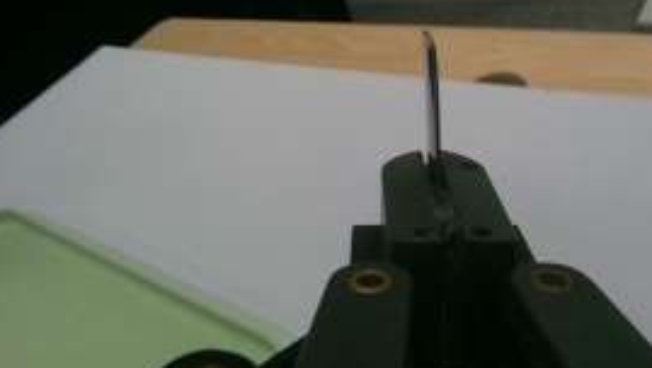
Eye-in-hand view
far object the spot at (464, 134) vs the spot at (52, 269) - the spot at (52, 269)
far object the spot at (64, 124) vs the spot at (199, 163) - the spot at (64, 124)
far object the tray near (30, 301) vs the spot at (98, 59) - the spot at (98, 59)
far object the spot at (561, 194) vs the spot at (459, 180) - the spot at (561, 194)
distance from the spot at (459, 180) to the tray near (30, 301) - 15.8 inches
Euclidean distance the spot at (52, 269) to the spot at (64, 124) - 8.8 inches
